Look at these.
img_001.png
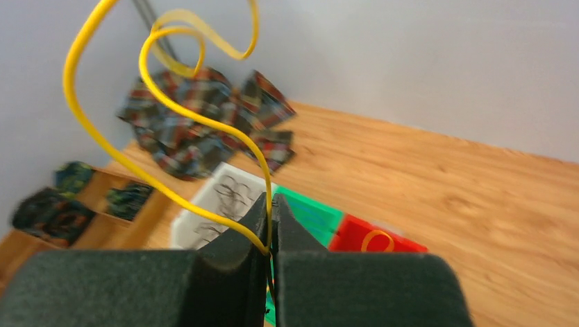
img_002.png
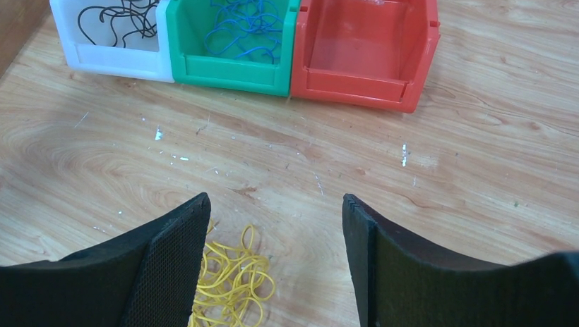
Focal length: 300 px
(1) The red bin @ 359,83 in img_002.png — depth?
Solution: 282 mm
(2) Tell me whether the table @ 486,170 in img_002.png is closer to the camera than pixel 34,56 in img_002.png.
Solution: yes
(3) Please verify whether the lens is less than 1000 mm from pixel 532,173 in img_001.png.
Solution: yes
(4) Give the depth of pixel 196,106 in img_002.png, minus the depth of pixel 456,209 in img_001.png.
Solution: -170 mm
